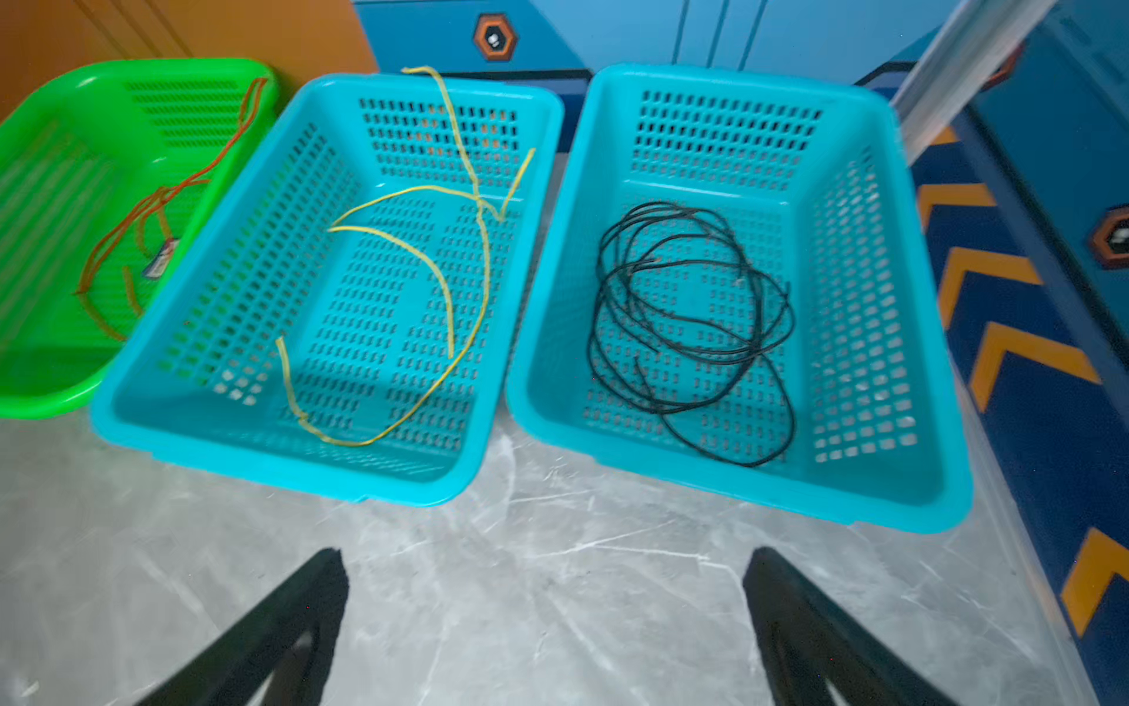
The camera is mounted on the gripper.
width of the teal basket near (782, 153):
263 mm
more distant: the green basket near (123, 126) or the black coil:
the green basket
